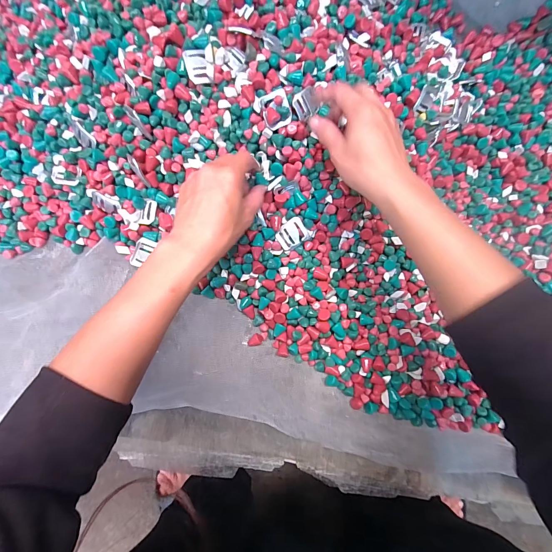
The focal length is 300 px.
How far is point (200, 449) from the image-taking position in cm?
34.6

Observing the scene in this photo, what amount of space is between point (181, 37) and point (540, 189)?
1.581 ft

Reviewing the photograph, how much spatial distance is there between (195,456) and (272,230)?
0.279m

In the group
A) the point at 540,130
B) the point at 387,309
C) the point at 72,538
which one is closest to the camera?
the point at 72,538

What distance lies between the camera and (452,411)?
35.2 cm

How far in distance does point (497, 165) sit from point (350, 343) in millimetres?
318

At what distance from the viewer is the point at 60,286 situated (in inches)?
13.91

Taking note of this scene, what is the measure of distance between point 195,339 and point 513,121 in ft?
1.666

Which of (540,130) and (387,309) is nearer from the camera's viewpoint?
(387,309)

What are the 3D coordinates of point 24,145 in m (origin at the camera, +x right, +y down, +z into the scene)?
(-0.309, -0.161, 0.363)

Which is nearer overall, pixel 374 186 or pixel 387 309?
pixel 374 186

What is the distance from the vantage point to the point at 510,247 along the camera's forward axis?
14.83 inches

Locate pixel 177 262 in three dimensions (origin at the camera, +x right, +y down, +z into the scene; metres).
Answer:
(-0.083, -0.012, 0.249)

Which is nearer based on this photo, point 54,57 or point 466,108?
point 54,57

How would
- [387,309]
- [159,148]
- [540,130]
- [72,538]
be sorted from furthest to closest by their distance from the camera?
[540,130] → [387,309] → [159,148] → [72,538]

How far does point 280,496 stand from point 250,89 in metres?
0.550

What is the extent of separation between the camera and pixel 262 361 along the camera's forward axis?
0.362m

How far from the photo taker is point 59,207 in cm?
36.2

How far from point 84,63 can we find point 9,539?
416 mm

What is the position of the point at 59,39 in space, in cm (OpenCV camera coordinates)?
(-24.7, -27.0, 33.8)

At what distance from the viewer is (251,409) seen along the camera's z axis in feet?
1.097

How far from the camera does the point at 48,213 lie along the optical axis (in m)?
0.363

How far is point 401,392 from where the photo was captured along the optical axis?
357 millimetres
